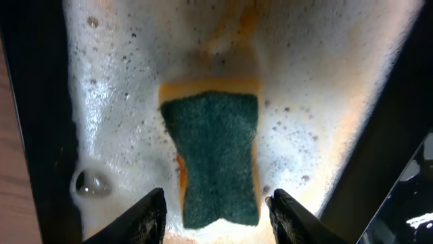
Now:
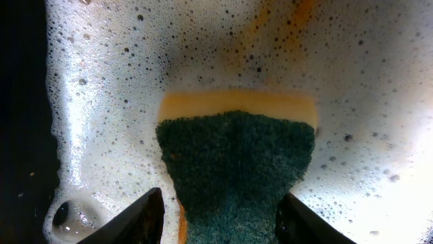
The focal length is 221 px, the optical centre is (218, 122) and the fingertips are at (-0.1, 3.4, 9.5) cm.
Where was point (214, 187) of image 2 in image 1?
[202, 143]
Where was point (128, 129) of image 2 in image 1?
[131, 115]
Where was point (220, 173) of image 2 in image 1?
[204, 133]
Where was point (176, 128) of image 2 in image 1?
[172, 105]
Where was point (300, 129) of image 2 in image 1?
[247, 97]
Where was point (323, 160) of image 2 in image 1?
[273, 123]
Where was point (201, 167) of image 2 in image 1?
[191, 130]
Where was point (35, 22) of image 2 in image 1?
[60, 42]
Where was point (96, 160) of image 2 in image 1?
[105, 139]
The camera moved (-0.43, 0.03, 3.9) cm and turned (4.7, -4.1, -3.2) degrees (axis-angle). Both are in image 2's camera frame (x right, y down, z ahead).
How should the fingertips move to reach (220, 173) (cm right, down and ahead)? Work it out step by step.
Match in image 1: (204, 133)
Lens distortion: too large to triangulate
Depth by eye ≈ 8.2 cm
Right of the camera = (x − centre x) × depth / focal length = (220 − 218) × 8.2 / 221 = 0.1 cm
Down from the camera = (y − centre y) × depth / focal length = (173 − 122) × 8.2 / 221 = 1.9 cm
From the fingertips = (right, down, depth) − fingertips = (0.1, 1.9, 8.2) − (-0.1, 3.4, 9.5) = (0.2, -1.5, -1.3) cm
Is that point where the fingertips would close? no
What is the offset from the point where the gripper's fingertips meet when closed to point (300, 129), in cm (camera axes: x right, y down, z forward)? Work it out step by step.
Match in image 1: (247, 97)
Lens distortion: small
Corrected for the turn = (247, 97) rotated by (-4.7, 4.1, 3.2) degrees = (264, 117)
Shift in x = 264 − 300 = -36 px
Pixels from centre = 264 − 218 = 46 px
Depth = (focal length × move right − pixels from centre × move ahead) / shift = (221 × (-0.43) − 46 × 3.9) / (-36) = (-95.03 − 179.4) / (-36) = -274.43 / (-36) = 7.6 cm
Right of the camera = (x − centre x) × depth / focal length = (300 − 218) × 7.6 / 221 = 2.8 cm
Down from the camera = (y − centre y) × depth / focal length = (129 − 122) × 7.6 / 221 = 0.2 cm
From the fingertips = (right, down, depth) − fingertips = (2.8, 0.2, 7.6) − (-0.1, 3.4, 9.5) = (2.9, -3.2, -1.9) cm
Is that point where the fingertips would close? no
